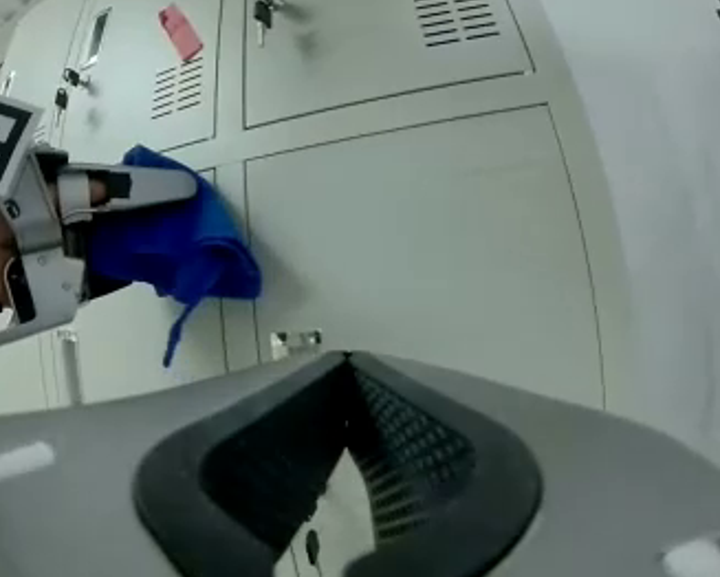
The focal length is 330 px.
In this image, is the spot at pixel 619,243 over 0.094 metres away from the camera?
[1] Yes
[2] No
[1]
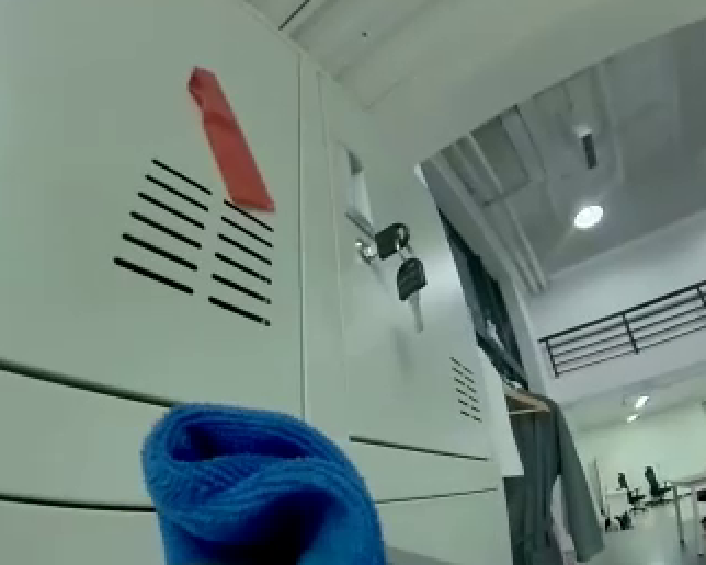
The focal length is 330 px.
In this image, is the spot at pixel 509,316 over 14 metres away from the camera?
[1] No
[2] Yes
[1]
